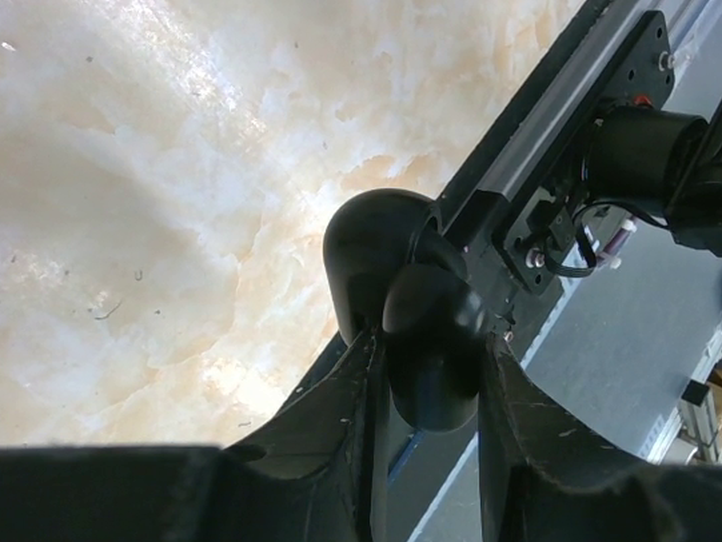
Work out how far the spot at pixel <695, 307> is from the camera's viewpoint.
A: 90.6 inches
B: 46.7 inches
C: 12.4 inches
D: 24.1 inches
D
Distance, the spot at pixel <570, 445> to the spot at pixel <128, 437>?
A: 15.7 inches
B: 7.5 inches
B
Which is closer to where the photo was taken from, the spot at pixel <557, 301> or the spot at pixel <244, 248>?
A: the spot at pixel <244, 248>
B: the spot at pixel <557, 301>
A
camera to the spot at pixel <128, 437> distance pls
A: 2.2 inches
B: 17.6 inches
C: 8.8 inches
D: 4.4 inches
C
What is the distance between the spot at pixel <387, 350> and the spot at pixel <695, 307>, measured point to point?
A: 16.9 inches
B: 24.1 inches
B
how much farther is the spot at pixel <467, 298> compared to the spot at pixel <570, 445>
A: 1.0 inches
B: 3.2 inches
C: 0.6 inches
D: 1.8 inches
D
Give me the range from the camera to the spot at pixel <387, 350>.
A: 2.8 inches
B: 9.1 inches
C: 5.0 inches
C
